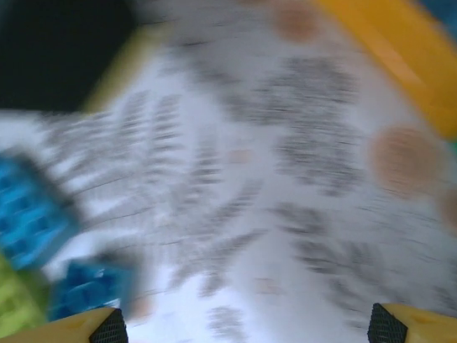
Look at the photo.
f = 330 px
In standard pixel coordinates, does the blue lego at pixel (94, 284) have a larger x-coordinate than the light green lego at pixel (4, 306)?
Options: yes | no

yes

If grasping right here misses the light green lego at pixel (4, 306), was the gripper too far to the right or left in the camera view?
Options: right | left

right

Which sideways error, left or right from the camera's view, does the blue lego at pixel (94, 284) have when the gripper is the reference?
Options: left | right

left

